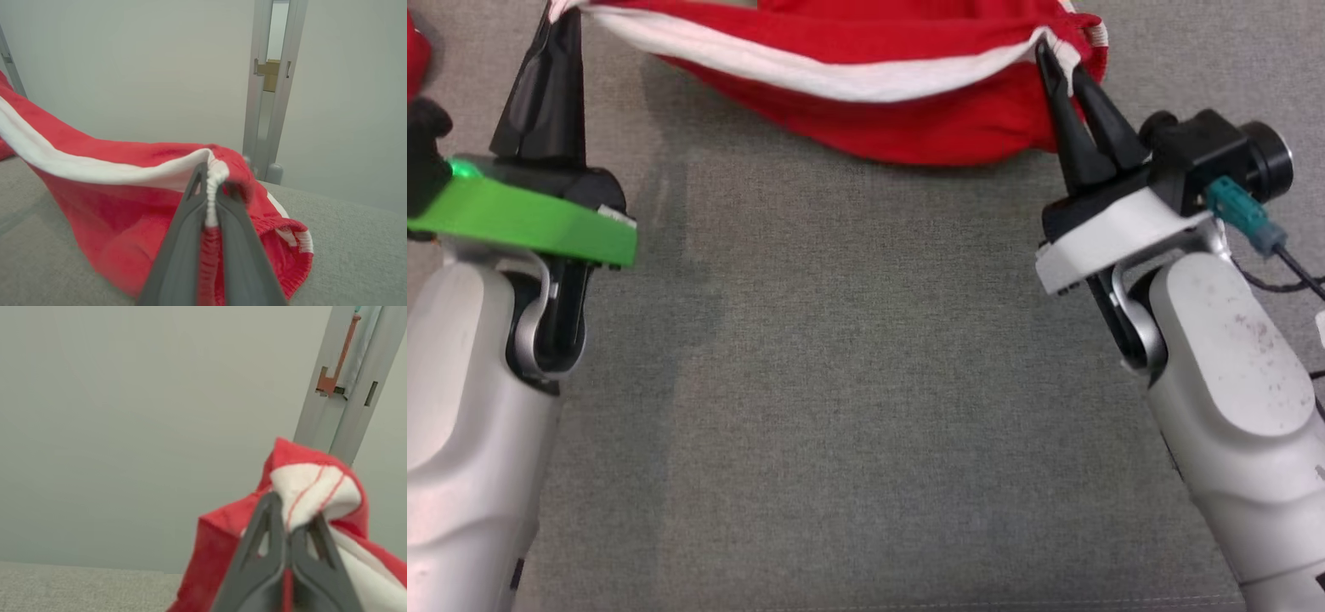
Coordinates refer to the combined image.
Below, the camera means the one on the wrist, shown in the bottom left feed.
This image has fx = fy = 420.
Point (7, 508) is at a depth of 574 millimeters.
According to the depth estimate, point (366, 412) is 565 millimeters from the camera.
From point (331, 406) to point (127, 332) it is 276 millimeters.
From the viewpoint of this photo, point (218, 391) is 537 millimeters away.
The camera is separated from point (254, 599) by 71 millimeters.
